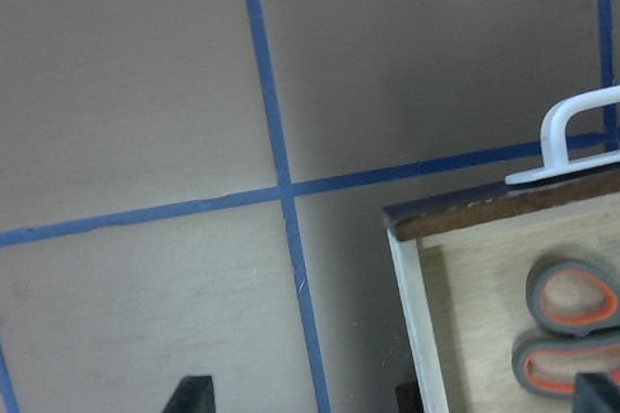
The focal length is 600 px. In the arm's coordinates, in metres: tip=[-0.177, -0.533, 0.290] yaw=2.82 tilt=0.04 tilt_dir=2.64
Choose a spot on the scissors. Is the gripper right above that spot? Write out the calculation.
Scissors: pixel (616, 326)
Going straight down, the gripper lands at: (358, 205)
Error right in the picture ~ 0.138 m
Error up in the picture ~ -0.051 m
Picture right, in the arm's axes = (cos(yaw), sin(yaw)) = (cos(2.82), sin(2.82)) = (-0.949, 0.316)
Picture up, in the arm's axes = (-sin(yaw), cos(yaw)) = (-0.316, -0.949)
Move = error right * picture right + error up * picture up = 0.138 * (-0.949, 0.316) + (-0.051) * (-0.316, -0.949) = (-0.115, 0.092) m
Goal = tip + move = (-0.177, -0.533) + (-0.115, 0.092) = (-0.292, -0.441) m
Length of the move = sqrt((-0.115)**2 + 0.092**2) = 0.147 m
Lined up (within 0.02 m)? 0.147 >= 0.02, so no
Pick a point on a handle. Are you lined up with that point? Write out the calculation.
Handle: pixel (558, 163)
Going straight down, the gripper lands at: (358, 205)
Error right in the picture ~ 0.090 m
Error up in the picture ~ 0.044 m
Picture right, in the arm's axes = (cos(yaw), sin(yaw)) = (cos(2.82), sin(2.82)) = (-0.949, 0.316)
Picture up, in the arm's axes = (-sin(yaw), cos(yaw)) = (-0.316, -0.949)
Move = error right * picture right + error up * picture up = 0.090 * (-0.949, 0.316) + 0.044 * (-0.316, -0.949) = (-0.099, -0.013) m
Goal = tip + move = (-0.177, -0.533) + (-0.099, -0.013) = (-0.276, -0.546) m
Length of the move = sqrt((-0.099)**2 + (-0.013)**2) = 0.100 m
Lined up (within 0.02 m)? 0.100 >= 0.02, so no
